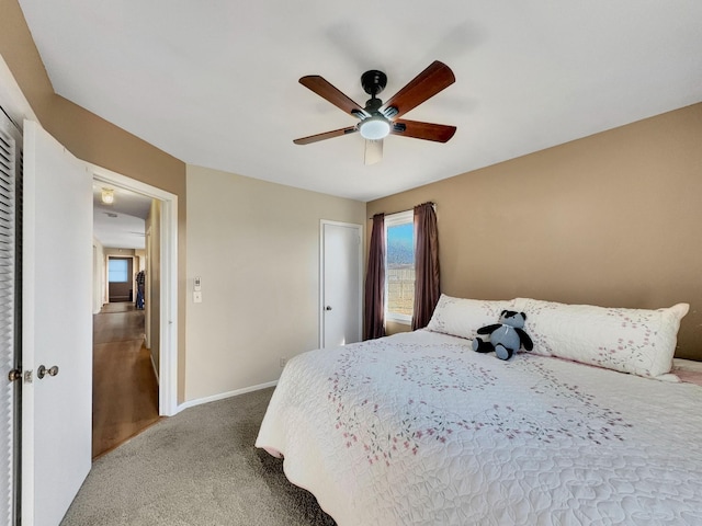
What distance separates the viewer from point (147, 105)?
6.22 feet

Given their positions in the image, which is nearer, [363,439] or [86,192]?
[363,439]

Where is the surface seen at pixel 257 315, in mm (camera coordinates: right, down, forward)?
(-1072, 595, 3314)

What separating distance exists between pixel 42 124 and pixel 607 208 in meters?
3.65

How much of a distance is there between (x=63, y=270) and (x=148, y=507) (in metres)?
1.39

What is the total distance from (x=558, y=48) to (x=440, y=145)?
41.1 inches

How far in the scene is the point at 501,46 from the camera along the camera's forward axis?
54.9 inches

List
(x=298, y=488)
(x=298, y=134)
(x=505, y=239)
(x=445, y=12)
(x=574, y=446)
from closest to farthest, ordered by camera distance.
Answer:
(x=574, y=446) < (x=445, y=12) < (x=298, y=488) < (x=298, y=134) < (x=505, y=239)

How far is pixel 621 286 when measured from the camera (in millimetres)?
2105

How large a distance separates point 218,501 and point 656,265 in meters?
3.15

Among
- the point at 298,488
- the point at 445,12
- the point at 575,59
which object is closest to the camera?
the point at 445,12

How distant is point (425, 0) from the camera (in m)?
1.16

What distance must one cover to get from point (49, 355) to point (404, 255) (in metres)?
3.30

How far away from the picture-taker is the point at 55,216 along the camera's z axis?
4.82 ft

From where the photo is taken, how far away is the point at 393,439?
44.9 inches

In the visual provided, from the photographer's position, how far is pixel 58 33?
1.33 metres

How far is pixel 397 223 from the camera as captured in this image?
390 cm

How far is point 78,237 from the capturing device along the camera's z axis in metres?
1.72

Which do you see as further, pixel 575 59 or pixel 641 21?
pixel 575 59

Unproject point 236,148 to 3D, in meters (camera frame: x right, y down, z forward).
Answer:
(-1.00, -1.00, 2.53)

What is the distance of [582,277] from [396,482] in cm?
217

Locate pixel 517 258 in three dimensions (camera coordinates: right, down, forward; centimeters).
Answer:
(154, -5, 269)
